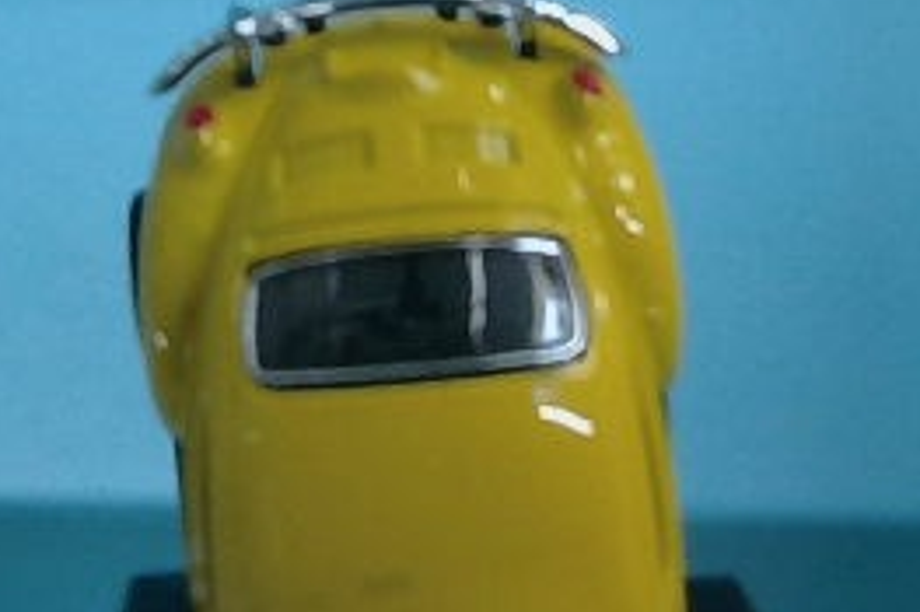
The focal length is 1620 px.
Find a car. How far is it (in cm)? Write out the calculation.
Pixel: (404, 278)
Edge pixels: (181, 463), (671, 449)
Span in the image = sqrt((671 - 181)^2 + (463 - 449)^2) = 490 px
Physical span: about 4.1 cm
Depth = focal length * physical span / span in the image = 1620 * 4.1 / 490 = 13.6 cm
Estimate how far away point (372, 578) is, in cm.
12.8
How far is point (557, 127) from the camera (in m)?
0.138
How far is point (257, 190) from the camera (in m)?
0.136
